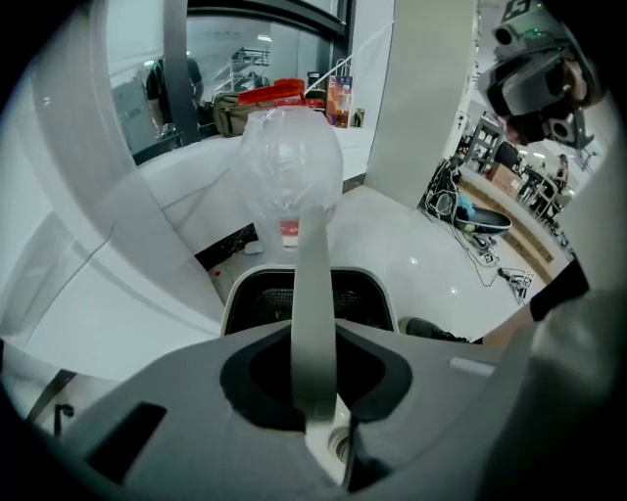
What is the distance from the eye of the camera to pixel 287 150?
0.23 metres

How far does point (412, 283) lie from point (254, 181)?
630 millimetres

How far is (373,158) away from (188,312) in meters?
1.16

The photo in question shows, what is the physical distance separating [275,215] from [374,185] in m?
0.94

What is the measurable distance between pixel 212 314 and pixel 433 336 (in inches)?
23.24

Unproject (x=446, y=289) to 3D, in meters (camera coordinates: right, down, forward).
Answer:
(0.566, 0.179, 0.496)

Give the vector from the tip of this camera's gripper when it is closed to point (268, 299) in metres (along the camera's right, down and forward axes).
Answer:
(-0.105, 0.059, 0.188)

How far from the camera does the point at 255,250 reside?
1.858 feet

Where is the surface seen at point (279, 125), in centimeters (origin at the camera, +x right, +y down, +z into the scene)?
(-5.9, -21.1, 20.9)

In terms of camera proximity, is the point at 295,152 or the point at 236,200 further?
the point at 236,200

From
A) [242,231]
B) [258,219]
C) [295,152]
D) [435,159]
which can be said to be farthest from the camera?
[435,159]

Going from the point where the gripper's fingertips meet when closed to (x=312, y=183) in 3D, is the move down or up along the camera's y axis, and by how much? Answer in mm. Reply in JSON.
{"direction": "up", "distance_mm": 181}

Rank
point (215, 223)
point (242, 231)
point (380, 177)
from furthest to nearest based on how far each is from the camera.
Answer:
1. point (380, 177)
2. point (242, 231)
3. point (215, 223)

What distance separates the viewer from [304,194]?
28.1cm

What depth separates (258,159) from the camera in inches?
8.74

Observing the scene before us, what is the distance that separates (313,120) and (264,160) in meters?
0.13

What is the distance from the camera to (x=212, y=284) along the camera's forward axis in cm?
45.4

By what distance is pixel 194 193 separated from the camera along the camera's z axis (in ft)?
1.09

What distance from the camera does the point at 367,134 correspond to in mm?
750

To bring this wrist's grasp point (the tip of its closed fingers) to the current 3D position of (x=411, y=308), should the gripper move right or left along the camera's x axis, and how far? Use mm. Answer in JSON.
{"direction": "right", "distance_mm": 341}

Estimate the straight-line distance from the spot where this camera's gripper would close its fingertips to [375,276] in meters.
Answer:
0.18

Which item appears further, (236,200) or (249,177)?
(236,200)

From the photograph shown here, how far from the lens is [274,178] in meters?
0.24

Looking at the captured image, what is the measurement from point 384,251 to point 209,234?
69.2 cm

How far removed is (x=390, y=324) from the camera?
0.684ft

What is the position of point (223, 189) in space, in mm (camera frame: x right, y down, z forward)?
(-275, -178, 392)

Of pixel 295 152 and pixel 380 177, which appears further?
pixel 380 177
